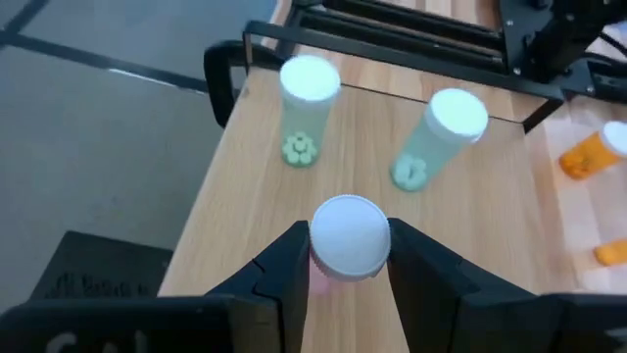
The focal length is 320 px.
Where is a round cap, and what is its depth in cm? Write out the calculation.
Pixel: (310, 75)
Edges: (280, 80), (340, 80)
Apparent size = 340 - 280 = 60 px
Actual size ≈ 2.6 cm
Distance from the camera = focal length * actual size / apparent size = 320 * 2.6 / 60 = 13.9 cm
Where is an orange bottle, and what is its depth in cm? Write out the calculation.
Pixel: (600, 151)
Edges: (588, 137), (608, 166)
Apparent size = sqrt((608 - 588)^2 + (166 - 137)^2) = 35 px
Actual size ≈ 4.0 cm
Distance from the camera = focal length * actual size / apparent size = 320 * 4.0 / 35 = 36.6 cm
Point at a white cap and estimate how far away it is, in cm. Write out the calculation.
Pixel: (349, 228)
Edges: (350, 195), (350, 280)
Apparent size = 280 - 195 = 85 px
Actual size ≈ 2.7 cm
Distance from the camera = focal length * actual size / apparent size = 320 * 2.7 / 85 = 10.2 cm
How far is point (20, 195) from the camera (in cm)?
100.5
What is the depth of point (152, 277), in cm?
50.2
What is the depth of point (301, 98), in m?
0.130
